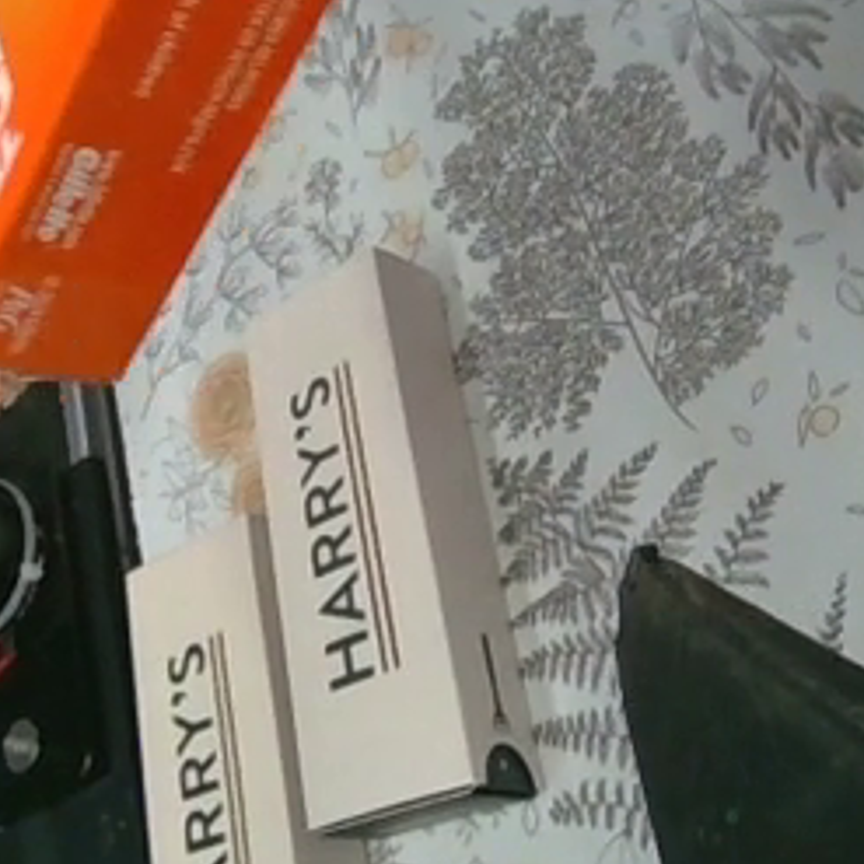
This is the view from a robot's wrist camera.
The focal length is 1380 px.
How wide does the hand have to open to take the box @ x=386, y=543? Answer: 64 millimetres
